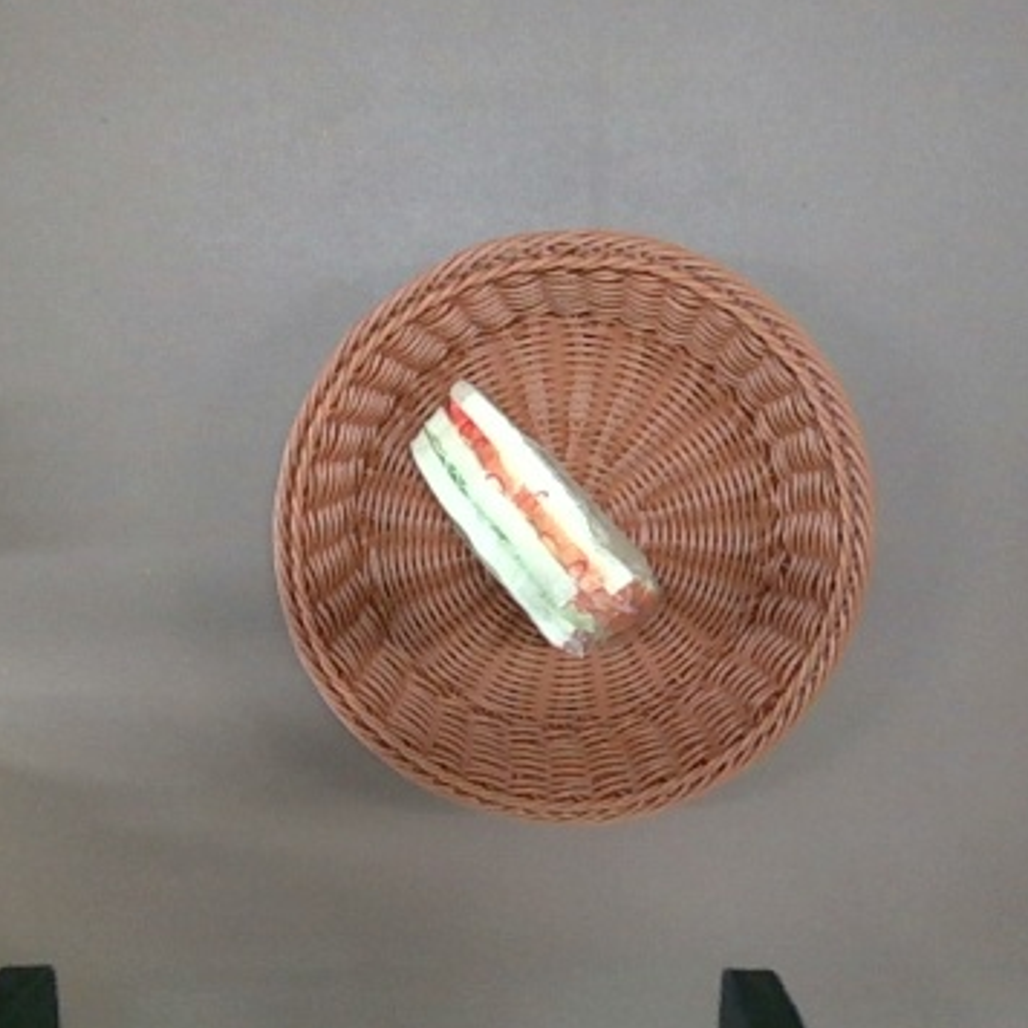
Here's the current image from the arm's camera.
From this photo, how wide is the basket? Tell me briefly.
roughly 0.289 m
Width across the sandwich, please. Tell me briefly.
I'd say 0.053 m.
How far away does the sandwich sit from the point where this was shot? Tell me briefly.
0.504 m, roughly.
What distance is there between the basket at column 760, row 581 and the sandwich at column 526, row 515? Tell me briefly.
Roughly 0.156 m in a straight line.
